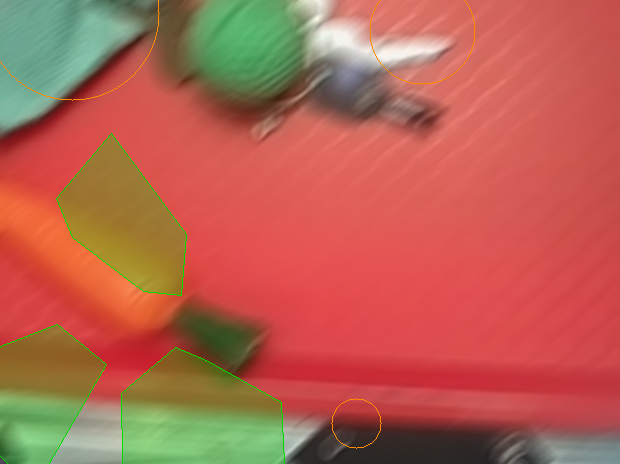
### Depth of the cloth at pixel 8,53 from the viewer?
29.3 centimetres

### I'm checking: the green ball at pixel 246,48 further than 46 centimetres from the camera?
Nope

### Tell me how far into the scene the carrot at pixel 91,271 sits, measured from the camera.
27.9 centimetres

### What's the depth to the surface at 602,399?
27.7 centimetres

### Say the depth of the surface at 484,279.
29.2 centimetres

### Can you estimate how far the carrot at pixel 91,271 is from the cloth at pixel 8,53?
9.3 centimetres

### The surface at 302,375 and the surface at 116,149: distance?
11.1 centimetres

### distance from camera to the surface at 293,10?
26.4 centimetres

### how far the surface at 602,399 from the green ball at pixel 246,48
17.4 centimetres

